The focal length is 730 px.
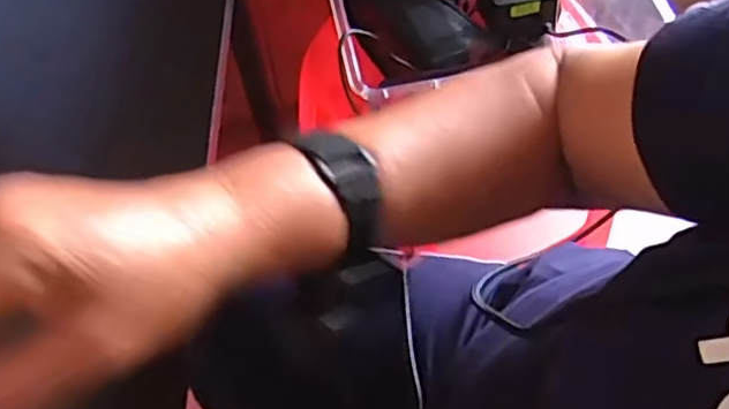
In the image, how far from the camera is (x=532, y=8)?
0.762 metres

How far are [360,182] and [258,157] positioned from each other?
4.6cm

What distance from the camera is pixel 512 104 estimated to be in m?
0.364

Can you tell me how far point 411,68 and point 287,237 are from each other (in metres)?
0.473

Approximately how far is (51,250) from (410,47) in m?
0.565

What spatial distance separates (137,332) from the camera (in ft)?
0.895

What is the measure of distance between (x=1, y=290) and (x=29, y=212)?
0.096 ft

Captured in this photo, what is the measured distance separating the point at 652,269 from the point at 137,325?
0.184 m

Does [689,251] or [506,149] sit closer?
[689,251]

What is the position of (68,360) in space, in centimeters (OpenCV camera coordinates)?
(-10.0, 5.2, 26.3)

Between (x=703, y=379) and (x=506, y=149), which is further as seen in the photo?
(x=506, y=149)

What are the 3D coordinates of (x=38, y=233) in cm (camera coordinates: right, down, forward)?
(-10.8, 0.9, 25.5)

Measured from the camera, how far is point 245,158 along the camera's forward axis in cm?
32.9

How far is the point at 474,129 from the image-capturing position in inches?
13.91

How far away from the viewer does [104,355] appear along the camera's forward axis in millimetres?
269

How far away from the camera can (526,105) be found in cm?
36.2

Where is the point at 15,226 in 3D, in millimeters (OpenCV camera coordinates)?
(-115, 6, 253)

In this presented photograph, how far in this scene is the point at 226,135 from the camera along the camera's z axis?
1.161 metres

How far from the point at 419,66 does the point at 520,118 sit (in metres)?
0.421

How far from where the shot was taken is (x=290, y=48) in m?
1.086
